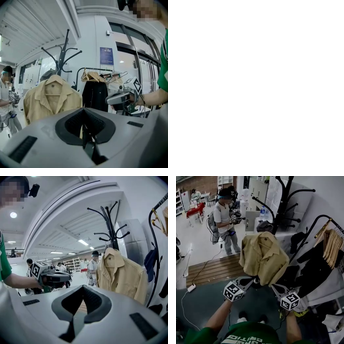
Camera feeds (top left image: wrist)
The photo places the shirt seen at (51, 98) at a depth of 0.336 metres.
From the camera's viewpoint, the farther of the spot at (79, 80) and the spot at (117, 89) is the spot at (79, 80).
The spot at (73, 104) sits 0.374 metres from the camera.
